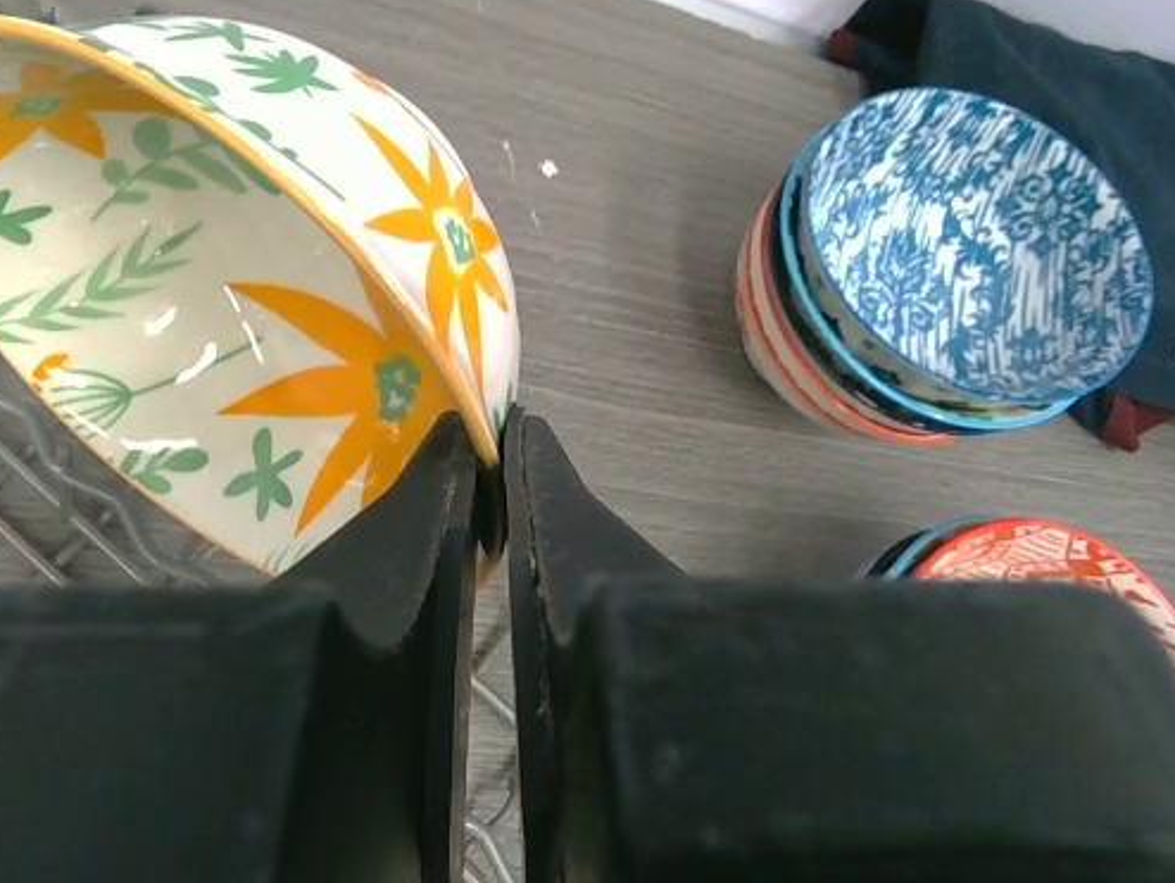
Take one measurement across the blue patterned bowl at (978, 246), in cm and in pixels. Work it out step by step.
Real size ≈ 11.7 cm
Edge pixels: (847, 115), (1110, 377)
Size in the image = √((1110 − 847)² + (377 − 115)²) = 371 px
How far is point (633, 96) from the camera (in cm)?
40.9
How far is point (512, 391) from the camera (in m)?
0.148
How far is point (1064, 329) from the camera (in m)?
0.318
